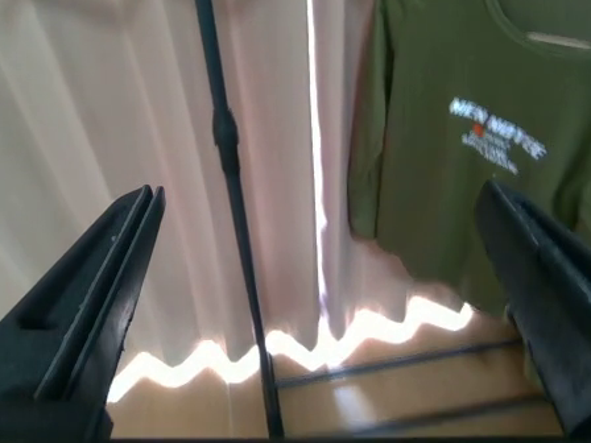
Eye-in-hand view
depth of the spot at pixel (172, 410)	119 centimeters.
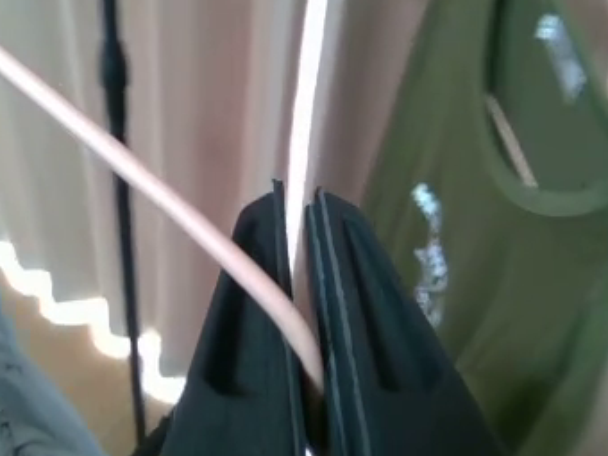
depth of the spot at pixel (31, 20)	80 centimeters.
